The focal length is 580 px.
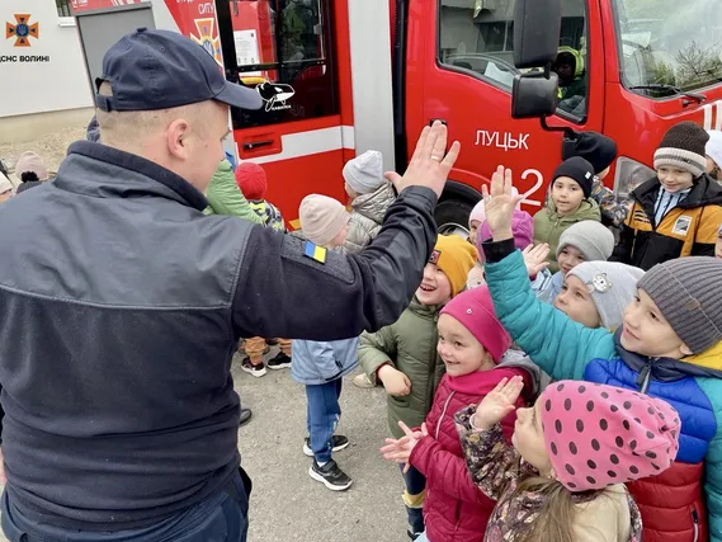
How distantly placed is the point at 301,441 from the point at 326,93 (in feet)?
9.56

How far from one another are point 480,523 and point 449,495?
13 centimetres

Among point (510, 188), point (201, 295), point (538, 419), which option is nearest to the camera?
point (201, 295)

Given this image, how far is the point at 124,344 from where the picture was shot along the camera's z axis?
112 centimetres

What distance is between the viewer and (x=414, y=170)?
4.85 ft

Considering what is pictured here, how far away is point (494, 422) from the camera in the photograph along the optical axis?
1.62 m

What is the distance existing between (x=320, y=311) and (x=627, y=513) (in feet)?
2.75

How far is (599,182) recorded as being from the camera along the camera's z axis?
11.7 feet

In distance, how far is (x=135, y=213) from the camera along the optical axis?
1.15 meters

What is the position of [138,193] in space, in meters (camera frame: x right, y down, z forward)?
(-0.46, -0.16, 1.20)

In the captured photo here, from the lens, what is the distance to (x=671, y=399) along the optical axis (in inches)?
59.2

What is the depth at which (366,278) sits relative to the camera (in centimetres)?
123

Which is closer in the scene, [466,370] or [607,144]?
[466,370]

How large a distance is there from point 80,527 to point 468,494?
1.07m

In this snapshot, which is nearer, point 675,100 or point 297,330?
point 297,330

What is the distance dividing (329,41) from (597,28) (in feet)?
6.90

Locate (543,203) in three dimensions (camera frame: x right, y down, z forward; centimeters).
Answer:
(125, -46, 398)

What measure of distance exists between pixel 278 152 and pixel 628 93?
262 centimetres

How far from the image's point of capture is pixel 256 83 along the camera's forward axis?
4.56 metres

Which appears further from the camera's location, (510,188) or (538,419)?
(510,188)

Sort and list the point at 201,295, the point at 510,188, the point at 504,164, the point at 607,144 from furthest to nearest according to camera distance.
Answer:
1. the point at 504,164
2. the point at 607,144
3. the point at 510,188
4. the point at 201,295

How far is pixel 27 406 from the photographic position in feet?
4.04

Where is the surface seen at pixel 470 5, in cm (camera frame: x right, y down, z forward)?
(79, -191, 418)
